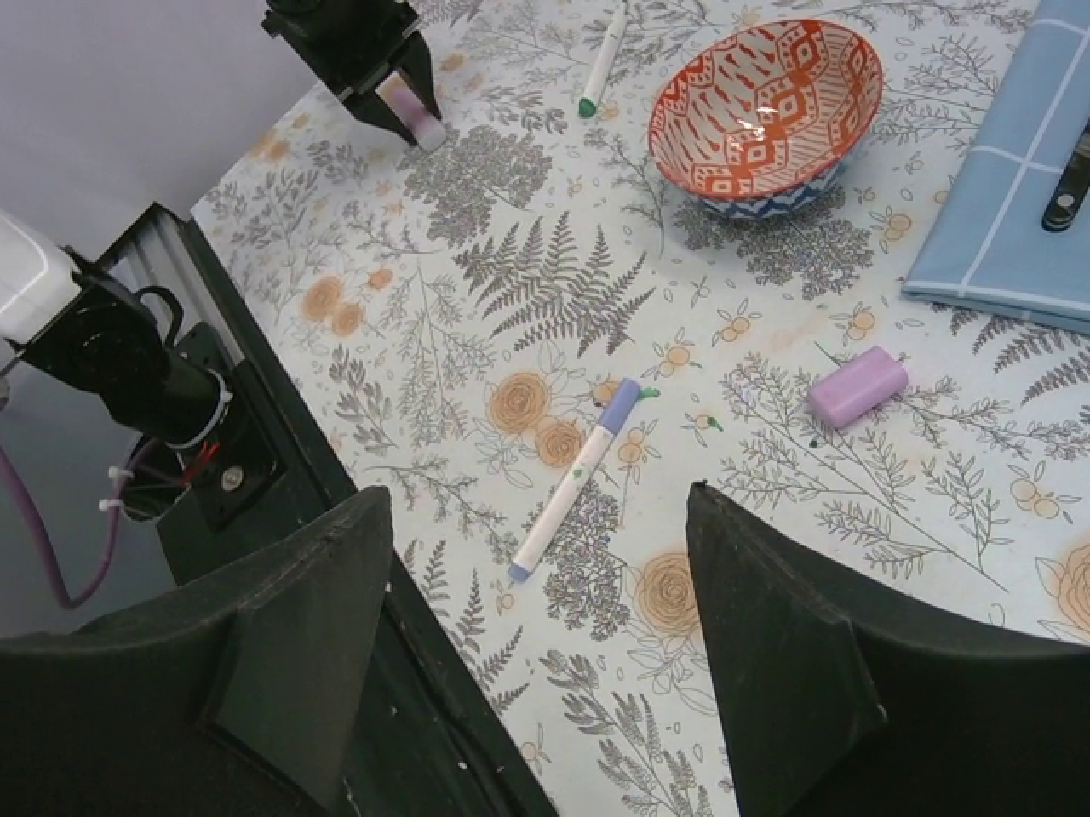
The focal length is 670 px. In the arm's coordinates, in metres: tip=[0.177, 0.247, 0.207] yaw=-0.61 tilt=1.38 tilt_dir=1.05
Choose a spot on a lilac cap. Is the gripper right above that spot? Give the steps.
Lilac cap: pixel (855, 385)
Where the gripper would land: (719, 637)
Offset right in the image ≈ 0.078 m
Offset up in the image ≈ 0.101 m
Image right, in the arm's axes = (cos(yaw), sin(yaw)) = (cos(-0.61), sin(-0.61)) = (0.820, -0.573)
Image up, in the arm's axes = (-sin(yaw), cos(yaw)) = (0.573, 0.820)
Move = offset right · image right + offset up · image up = 0.078 · (0.820, -0.573) + 0.101 · (0.573, 0.820) = (0.122, 0.038) m
New position = tip + move = (0.177, 0.247) + (0.122, 0.038) = (0.299, 0.285) m
Distance to move = √(0.122² + 0.038²) = 0.128 m
Lined up (within 0.02 m)? 0.128 ≥ 0.02, so no
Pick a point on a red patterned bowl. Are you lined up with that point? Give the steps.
Red patterned bowl: pixel (767, 111)
Where the gripper would land: (719, 637)
Offset right in the image ≈ 0.067 m
Offset up in the image ≈ 0.286 m
Image right, in the arm's axes = (cos(yaw), sin(yaw)) = (cos(-0.61), sin(-0.61)) = (0.820, -0.573)
Image up, in the arm's axes = (-sin(yaw), cos(yaw)) = (0.573, 0.820)
Move = offset right · image right + offset up · image up = 0.067 · (0.820, -0.573) + 0.286 · (0.573, 0.820) = (0.219, 0.196) m
New position = tip + move = (0.177, 0.247) + (0.219, 0.196) = (0.396, 0.443) m
Distance to move = √(0.219² + 0.196²) = 0.294 m
Lined up (within 0.02 m)? 0.294 ≥ 0.02, so no
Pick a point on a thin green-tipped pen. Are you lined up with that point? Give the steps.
Thin green-tipped pen: pixel (600, 58)
Where the gripper would land: (719, 637)
Offset right in the image ≈ -0.033 m
Offset up in the image ≈ 0.397 m
Image right, in the arm's axes = (cos(yaw), sin(yaw)) = (cos(-0.61), sin(-0.61)) = (0.820, -0.573)
Image up, in the arm's axes = (-sin(yaw), cos(yaw)) = (0.573, 0.820)
Move = offset right · image right + offset up · image up = -0.033 · (0.820, -0.573) + 0.397 · (0.573, 0.820) = (0.200, 0.344) m
New position = tip + move = (0.177, 0.247) + (0.200, 0.344) = (0.377, 0.591) m
Distance to move = √(0.200² + 0.344²) = 0.398 m
Lined up (within 0.02 m)? 0.398 ≥ 0.02, so no
